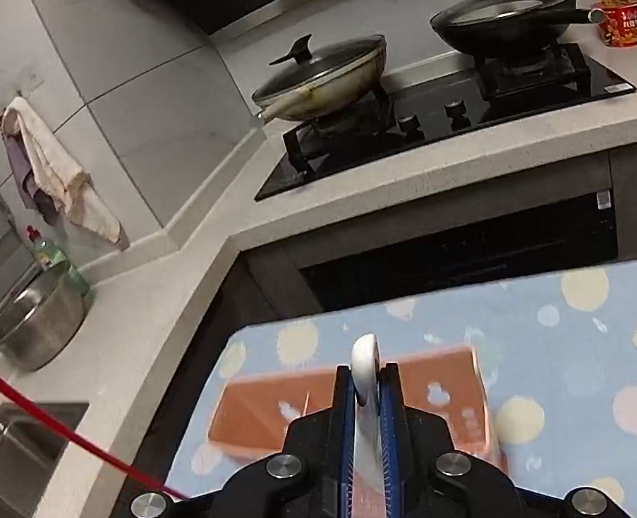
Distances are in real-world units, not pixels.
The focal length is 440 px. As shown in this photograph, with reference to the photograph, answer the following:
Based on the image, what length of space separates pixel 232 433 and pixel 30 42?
2.705 feet

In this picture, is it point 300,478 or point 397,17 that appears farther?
point 397,17

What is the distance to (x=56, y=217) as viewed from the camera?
87.3 centimetres

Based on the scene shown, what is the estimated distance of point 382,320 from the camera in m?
0.48

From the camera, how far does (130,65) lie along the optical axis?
0.84 meters

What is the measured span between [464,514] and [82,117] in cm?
88.0

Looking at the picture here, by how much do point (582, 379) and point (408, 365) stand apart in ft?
0.62

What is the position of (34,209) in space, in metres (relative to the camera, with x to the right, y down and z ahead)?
(-0.640, -0.113, 0.826)

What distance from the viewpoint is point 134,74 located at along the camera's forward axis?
2.765 feet

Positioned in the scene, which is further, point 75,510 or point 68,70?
point 68,70

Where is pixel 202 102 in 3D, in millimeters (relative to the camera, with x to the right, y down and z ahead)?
(-308, -405, 1065)

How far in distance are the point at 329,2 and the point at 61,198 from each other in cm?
82.3

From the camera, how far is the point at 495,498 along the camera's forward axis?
0.06 metres

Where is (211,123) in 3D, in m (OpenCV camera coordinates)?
(-0.283, -0.349, 1.077)

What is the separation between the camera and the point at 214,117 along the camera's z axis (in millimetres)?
1098

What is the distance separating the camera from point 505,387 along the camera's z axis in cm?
36.4

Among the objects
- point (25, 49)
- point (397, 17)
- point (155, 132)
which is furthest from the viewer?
point (397, 17)

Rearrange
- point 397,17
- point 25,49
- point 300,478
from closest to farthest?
point 300,478
point 25,49
point 397,17

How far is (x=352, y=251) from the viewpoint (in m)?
0.78

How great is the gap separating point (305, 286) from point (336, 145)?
0.31 m

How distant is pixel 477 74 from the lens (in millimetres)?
908

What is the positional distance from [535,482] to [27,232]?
1098mm

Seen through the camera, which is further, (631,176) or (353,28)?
(353,28)
